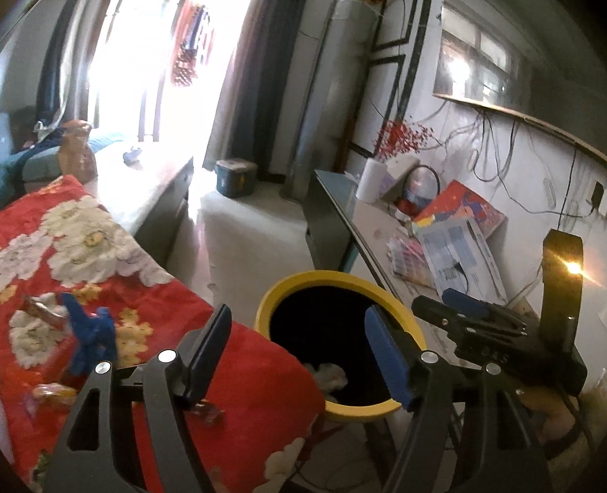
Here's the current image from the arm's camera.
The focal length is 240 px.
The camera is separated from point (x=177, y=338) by 19.3 cm.
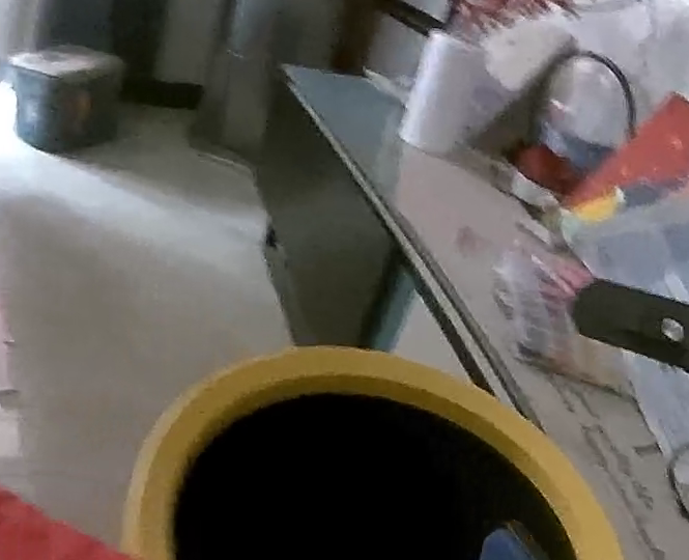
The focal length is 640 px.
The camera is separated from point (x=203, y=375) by 107.7 cm.
